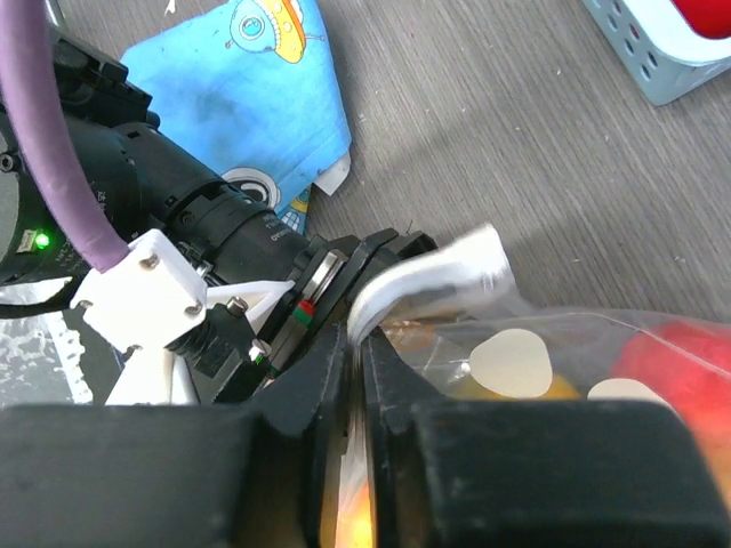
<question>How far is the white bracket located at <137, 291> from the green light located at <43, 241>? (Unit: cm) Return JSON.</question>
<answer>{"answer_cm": 4.2}</answer>
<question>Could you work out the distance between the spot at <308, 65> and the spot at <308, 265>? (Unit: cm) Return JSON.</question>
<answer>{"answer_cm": 15.5}</answer>
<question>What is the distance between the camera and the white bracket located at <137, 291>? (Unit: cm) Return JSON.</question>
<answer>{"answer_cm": 10.5}</answer>
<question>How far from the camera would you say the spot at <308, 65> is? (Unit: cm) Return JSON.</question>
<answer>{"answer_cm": 25.5}</answer>
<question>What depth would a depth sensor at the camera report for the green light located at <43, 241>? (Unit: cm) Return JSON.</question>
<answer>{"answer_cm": 12.4}</answer>
